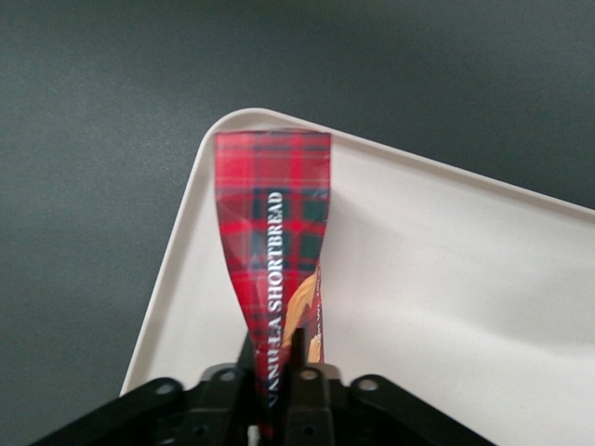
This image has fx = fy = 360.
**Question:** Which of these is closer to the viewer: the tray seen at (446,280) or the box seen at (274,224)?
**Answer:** the box

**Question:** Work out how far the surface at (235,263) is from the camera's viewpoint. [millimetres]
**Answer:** ~118 mm

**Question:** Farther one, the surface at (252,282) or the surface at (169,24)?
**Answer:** the surface at (169,24)

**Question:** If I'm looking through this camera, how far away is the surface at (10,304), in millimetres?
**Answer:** ~216 mm

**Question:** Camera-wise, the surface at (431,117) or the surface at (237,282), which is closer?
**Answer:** the surface at (237,282)

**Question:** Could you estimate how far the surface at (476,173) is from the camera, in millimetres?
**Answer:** ~233 mm

